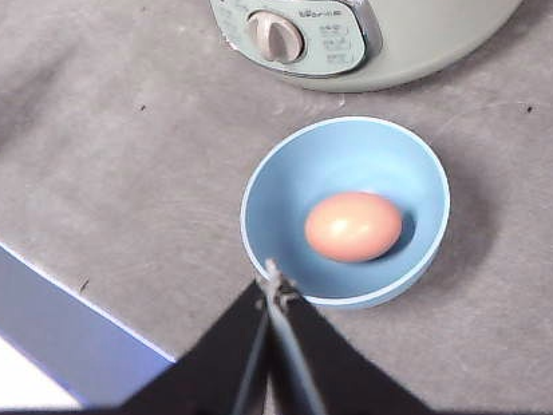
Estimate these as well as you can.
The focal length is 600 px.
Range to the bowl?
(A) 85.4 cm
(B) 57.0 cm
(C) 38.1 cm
C
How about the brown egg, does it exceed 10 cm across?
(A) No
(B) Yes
A
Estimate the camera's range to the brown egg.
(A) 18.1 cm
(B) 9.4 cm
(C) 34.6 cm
C
